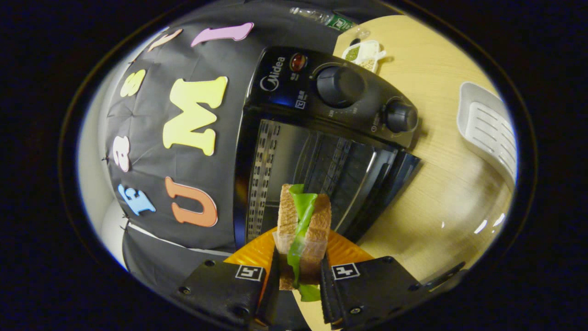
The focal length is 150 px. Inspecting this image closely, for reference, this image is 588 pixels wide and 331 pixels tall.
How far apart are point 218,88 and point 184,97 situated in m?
0.162

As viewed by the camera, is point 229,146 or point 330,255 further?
point 229,146

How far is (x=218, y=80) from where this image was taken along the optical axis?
41.1 centimetres

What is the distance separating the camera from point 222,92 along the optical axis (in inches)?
17.35

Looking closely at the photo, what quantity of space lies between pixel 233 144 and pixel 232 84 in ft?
0.898

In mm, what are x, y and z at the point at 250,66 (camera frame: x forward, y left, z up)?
(406, 168, 440)

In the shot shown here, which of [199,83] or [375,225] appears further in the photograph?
[199,83]

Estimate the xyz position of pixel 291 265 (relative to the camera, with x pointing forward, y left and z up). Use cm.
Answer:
(8.1, 0.2, -7.6)

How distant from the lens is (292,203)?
11.2 centimetres

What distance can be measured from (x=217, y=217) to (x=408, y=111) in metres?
0.843

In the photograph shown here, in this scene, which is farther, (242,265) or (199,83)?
(199,83)

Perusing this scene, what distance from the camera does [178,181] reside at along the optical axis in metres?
0.534

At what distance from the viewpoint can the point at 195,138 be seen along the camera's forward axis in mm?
488

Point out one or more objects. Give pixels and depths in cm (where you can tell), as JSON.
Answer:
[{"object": "wire rack", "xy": [340, 170]}, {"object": "wooden table", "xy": [440, 202]}, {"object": "sandwich", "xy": [303, 230], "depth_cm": 9.5}, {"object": "toaster oven", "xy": [321, 138]}]

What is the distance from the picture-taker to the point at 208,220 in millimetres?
663

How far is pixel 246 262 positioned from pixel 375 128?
0.154m

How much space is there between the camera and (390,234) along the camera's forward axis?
163 mm

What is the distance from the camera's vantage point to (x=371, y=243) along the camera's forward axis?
0.621 ft
